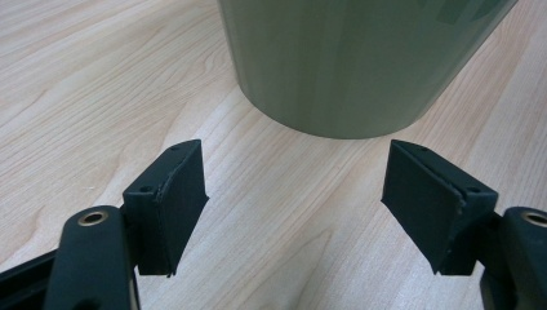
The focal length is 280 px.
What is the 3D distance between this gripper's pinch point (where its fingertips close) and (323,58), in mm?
60

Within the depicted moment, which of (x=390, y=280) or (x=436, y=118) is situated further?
(x=436, y=118)

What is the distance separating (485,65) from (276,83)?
0.187 metres

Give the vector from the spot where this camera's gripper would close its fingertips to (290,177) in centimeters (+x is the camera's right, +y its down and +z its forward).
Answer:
(0.1, 0.6, 5.6)

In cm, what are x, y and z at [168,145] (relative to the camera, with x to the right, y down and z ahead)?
(-6.9, -0.7, 18.4)

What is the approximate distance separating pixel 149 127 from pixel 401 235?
17.2 centimetres

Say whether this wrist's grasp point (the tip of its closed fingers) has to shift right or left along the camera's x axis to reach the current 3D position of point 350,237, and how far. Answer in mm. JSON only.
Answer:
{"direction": "right", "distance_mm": 31}

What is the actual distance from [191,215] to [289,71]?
0.309 feet

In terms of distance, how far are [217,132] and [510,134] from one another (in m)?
0.197

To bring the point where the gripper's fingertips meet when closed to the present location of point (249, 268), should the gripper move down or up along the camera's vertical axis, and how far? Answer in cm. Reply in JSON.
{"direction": "down", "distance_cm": 4.9}

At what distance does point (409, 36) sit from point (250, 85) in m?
0.101

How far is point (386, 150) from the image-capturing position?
0.592 feet

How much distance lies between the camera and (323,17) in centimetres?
11.7

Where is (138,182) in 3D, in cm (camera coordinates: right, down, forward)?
(-3.6, 0.7, 7.5)

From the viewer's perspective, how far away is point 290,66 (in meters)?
0.148

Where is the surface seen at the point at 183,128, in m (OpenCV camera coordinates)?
(-0.061, -0.018, 0.191)

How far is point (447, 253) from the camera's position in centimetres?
7.4

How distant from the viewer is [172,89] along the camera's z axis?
21.3 cm

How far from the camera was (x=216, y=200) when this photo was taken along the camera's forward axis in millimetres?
161

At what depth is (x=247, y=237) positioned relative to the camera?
0.149 metres

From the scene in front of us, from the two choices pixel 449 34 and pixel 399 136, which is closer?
pixel 449 34

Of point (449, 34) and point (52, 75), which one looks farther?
point (52, 75)

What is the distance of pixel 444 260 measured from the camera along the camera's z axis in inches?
2.95

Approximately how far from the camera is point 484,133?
0.188 metres

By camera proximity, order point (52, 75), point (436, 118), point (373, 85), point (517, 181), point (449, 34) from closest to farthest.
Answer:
1. point (449, 34)
2. point (373, 85)
3. point (517, 181)
4. point (436, 118)
5. point (52, 75)

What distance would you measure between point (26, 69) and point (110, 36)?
0.070m

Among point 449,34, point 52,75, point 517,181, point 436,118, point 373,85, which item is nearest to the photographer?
point 449,34
